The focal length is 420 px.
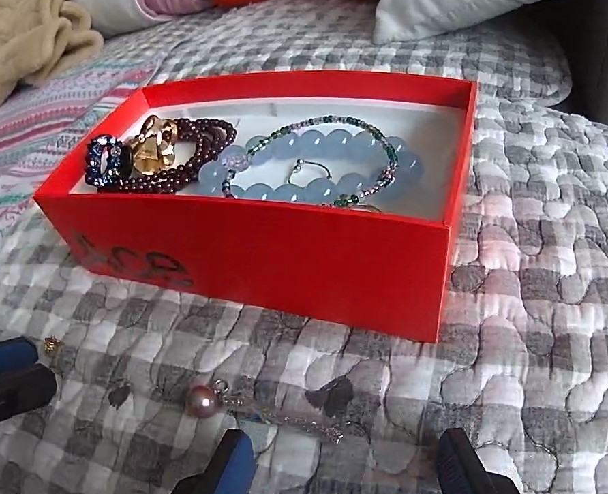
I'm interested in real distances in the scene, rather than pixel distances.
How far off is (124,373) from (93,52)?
842 millimetres

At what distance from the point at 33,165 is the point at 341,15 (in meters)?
0.422

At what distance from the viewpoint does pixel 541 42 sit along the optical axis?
14.59 inches

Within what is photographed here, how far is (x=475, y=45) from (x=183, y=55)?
0.331 m

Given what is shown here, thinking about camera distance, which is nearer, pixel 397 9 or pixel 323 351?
pixel 323 351

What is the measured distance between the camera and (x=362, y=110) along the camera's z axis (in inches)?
6.95

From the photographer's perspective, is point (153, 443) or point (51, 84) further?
point (51, 84)

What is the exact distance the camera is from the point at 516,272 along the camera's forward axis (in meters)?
0.158

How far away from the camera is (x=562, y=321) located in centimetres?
13.6

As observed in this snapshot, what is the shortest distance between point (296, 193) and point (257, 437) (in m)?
0.083

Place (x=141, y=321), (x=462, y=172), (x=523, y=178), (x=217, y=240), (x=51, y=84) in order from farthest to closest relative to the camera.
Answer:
(x=51, y=84) > (x=523, y=178) > (x=141, y=321) > (x=217, y=240) > (x=462, y=172)

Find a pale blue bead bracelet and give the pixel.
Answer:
[320, 159]

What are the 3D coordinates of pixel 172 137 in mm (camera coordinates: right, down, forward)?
(-63, -54, 189)

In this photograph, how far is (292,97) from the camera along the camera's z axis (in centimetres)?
19.3

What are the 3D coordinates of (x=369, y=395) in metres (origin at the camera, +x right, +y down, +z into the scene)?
(0.022, 0.049, 0.131)

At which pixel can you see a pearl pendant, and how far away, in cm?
[202, 398], 13.3 cm

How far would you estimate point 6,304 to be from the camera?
0.668 ft

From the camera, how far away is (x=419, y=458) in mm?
113

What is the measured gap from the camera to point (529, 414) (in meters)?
0.114
